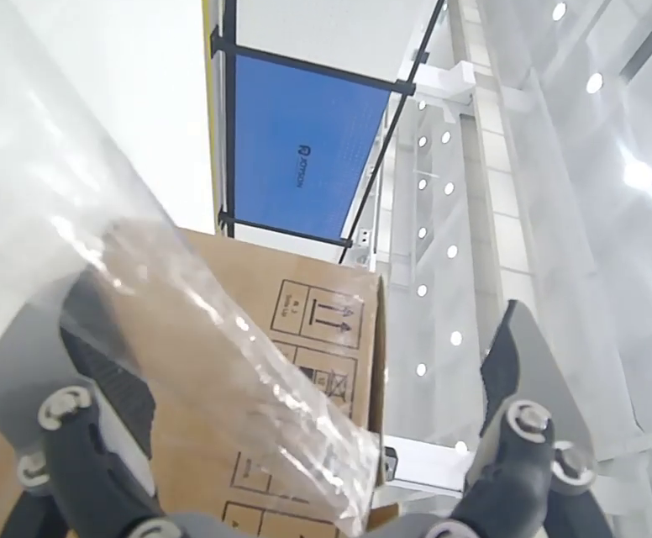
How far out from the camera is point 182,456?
0.533ft

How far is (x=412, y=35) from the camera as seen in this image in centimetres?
213.7

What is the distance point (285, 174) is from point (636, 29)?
5672 millimetres

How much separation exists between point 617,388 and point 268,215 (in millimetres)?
5282

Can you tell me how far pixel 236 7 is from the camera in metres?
2.131

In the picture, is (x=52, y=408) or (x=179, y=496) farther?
(x=179, y=496)

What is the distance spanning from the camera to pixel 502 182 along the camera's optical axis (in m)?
7.000

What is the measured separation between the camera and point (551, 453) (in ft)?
0.254

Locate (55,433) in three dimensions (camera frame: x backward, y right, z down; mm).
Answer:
(-70, -51, 31)

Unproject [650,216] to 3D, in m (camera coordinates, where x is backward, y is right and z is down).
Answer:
(-5.203, 4.163, -0.673)

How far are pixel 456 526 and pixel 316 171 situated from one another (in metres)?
2.966

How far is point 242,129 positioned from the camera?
107.01 inches

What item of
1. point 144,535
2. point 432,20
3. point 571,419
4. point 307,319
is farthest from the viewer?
point 432,20

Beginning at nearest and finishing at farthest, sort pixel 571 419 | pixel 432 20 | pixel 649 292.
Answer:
pixel 571 419
pixel 432 20
pixel 649 292

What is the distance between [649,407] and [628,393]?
11.44 inches

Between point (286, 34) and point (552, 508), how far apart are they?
2523mm

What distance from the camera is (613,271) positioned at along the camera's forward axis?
5.653 metres

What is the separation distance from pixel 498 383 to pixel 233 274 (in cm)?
15.5

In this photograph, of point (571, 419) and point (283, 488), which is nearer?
point (571, 419)

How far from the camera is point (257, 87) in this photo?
247.7 centimetres

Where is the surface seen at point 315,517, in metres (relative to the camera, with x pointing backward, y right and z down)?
(-0.159, -0.004, 0.102)

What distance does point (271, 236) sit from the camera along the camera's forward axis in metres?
3.561

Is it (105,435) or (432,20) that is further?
(432,20)
